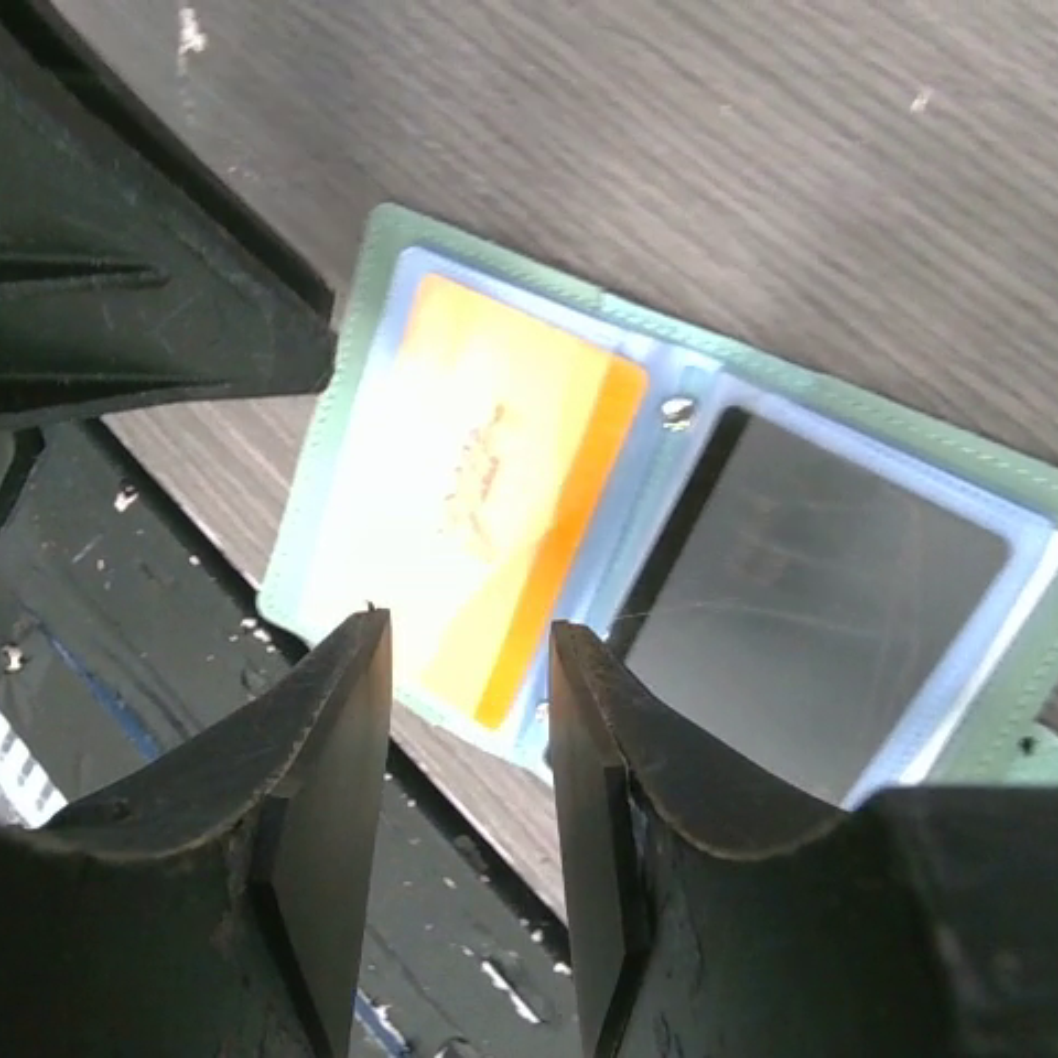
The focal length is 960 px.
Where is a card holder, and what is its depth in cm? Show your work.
Position in the image: (530, 406)
Opposite edges: (312, 427), (1036, 713)
Apparent span = √((1036 - 312)² + (713 - 427)²) = 778 px
Real span ≈ 15.8 cm
Distance = focal length × real span / apparent span = 960 × 15.8 / 778 = 19.5 cm
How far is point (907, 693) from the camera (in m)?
0.17
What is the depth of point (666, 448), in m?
0.18
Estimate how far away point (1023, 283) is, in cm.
15.6
